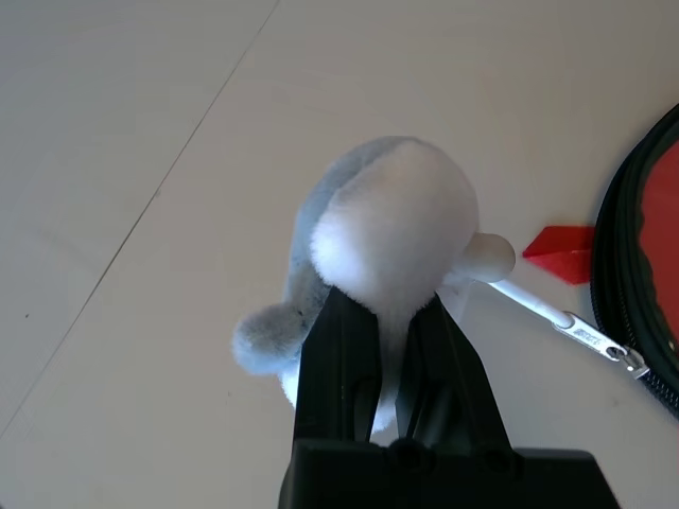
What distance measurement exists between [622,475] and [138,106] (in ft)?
1.153

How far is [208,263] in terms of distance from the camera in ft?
0.778

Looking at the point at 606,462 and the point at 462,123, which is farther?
the point at 462,123

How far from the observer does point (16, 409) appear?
246 millimetres

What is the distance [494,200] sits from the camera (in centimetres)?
19.3

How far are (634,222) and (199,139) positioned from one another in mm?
246

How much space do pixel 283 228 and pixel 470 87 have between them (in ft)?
0.405

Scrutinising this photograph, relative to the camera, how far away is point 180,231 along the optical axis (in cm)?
25.2

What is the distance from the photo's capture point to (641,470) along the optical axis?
143mm

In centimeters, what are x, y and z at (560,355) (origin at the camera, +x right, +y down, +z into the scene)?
(8.6, 3.8, 16.3)

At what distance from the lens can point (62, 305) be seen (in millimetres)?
261

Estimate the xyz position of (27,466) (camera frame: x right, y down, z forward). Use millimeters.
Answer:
(-173, 115, 230)

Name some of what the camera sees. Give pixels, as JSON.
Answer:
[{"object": "fluffy white-grey wad", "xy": [387, 212]}]

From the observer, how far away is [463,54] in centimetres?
22.7

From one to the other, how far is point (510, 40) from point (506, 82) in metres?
0.027

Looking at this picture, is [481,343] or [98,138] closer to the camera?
[481,343]

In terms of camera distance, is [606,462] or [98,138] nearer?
[606,462]

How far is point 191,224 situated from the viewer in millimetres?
252
